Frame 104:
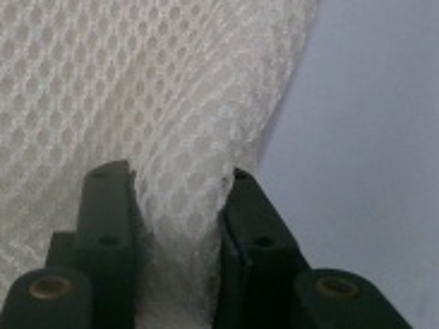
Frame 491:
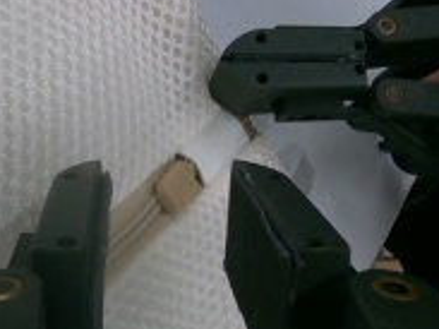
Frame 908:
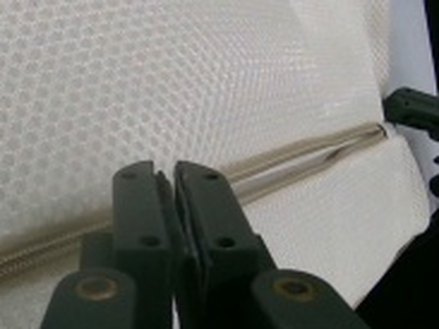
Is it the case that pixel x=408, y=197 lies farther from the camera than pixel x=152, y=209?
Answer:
Yep
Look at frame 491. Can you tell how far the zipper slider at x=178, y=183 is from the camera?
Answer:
The camera is 138 mm from the zipper slider at x=178, y=183.
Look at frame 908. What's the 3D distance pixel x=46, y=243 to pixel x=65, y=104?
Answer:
approx 42 mm
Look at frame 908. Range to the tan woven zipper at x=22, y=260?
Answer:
Maybe 102 mm.
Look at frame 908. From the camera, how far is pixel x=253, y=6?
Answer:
The depth is 236 mm.
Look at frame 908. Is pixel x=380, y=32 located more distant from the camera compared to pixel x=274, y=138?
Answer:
Yep
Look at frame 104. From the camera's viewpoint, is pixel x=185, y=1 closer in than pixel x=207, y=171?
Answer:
Nope
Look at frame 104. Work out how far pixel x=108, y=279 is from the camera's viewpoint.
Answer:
About 76 mm.
